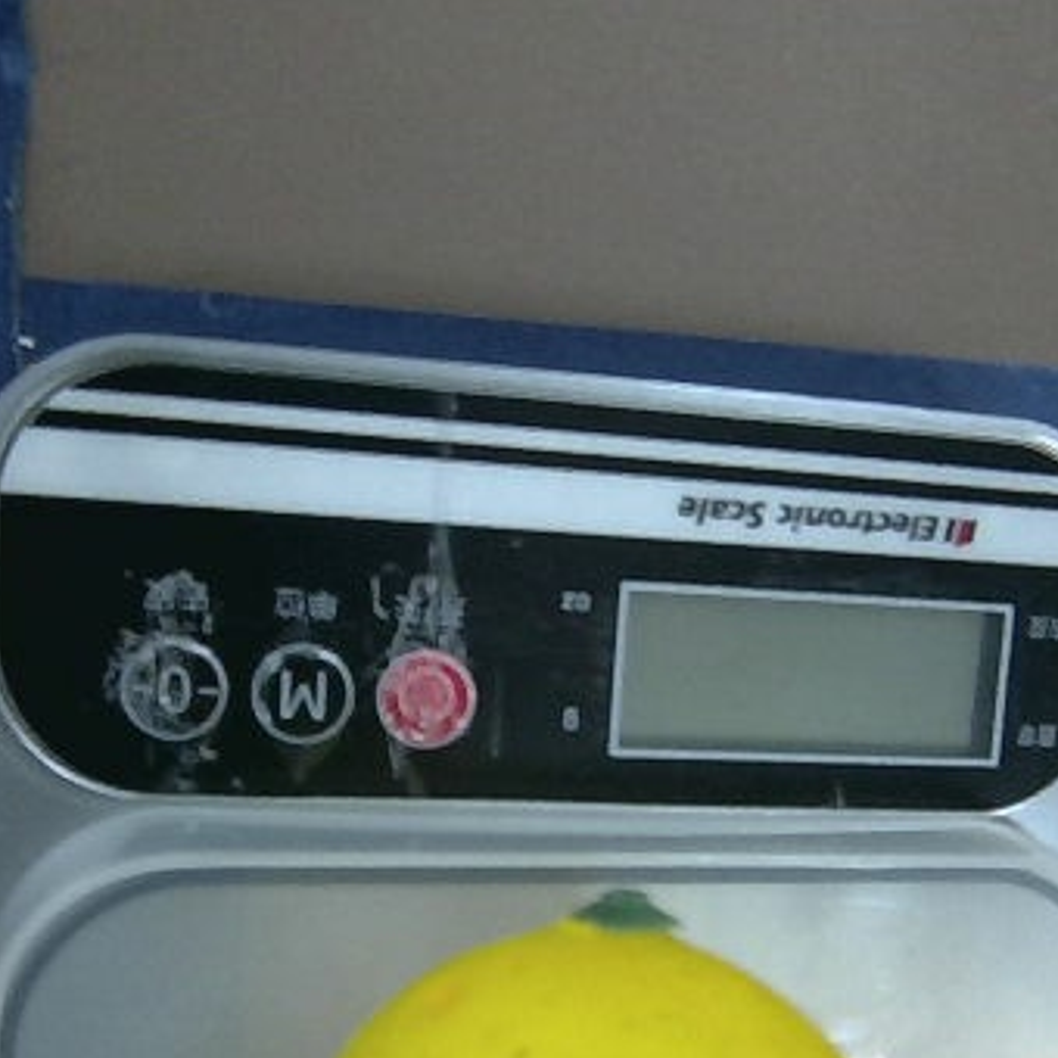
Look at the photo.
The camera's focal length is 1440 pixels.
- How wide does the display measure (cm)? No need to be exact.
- 2 centimeters.
